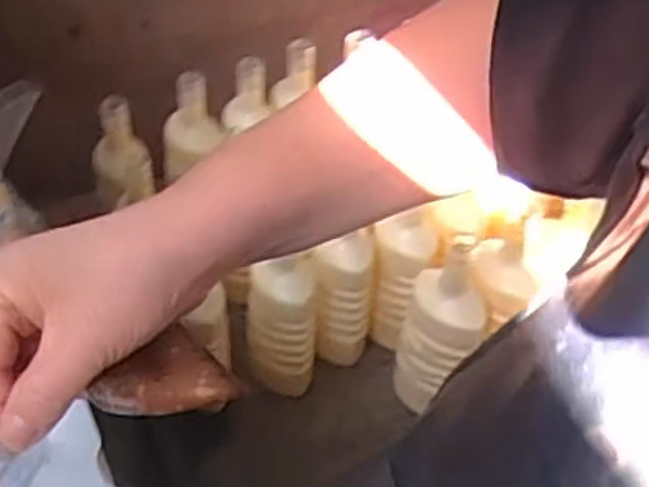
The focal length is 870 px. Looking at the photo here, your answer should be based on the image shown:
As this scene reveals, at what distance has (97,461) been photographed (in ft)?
1.390

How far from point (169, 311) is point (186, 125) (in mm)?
847

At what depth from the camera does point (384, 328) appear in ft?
3.773

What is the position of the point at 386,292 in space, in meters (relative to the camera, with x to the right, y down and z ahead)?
(0.071, 0.061, 1.098)

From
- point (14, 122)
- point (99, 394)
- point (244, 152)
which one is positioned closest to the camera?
point (99, 394)

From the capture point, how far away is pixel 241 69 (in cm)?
116.7

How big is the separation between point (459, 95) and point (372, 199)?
0.063 m

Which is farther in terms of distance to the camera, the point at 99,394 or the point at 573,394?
the point at 99,394

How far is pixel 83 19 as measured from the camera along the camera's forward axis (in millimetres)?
1353

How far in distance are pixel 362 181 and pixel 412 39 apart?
7.4 centimetres

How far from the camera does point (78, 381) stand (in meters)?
0.344

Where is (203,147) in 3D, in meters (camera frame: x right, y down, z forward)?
(-0.167, -0.130, 1.186)

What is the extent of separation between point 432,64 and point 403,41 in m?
0.018

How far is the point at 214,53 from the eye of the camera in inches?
60.25

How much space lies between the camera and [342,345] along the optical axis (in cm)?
110.9

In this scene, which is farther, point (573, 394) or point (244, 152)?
point (244, 152)

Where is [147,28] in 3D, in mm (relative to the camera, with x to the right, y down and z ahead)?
(-293, -352, 1429)

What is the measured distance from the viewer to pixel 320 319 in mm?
1059

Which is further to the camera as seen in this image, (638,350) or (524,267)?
(524,267)

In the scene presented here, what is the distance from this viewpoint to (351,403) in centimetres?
108.8

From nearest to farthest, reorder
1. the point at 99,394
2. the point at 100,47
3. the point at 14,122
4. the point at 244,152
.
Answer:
the point at 99,394 < the point at 244,152 < the point at 14,122 < the point at 100,47

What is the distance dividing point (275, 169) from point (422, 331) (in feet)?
2.128

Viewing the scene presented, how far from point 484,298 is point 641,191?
0.699 m
